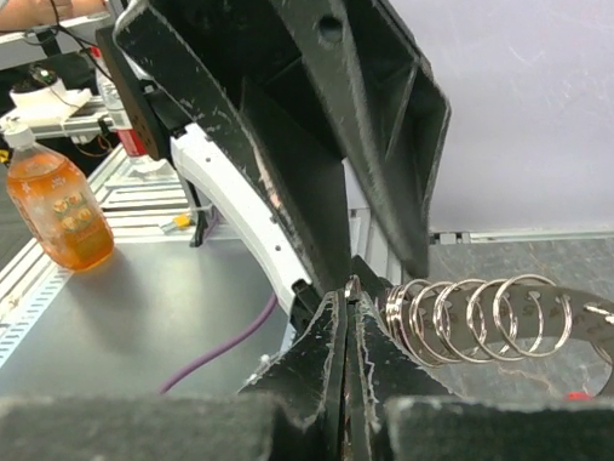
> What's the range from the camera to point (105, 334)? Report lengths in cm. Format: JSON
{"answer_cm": 65.0}
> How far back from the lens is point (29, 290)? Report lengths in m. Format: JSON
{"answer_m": 0.752}
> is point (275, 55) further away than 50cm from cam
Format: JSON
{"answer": false}
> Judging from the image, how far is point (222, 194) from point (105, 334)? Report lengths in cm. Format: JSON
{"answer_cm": 28.9}
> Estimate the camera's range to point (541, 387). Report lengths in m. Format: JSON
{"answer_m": 0.475}
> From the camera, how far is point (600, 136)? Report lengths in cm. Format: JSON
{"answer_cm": 63.3}
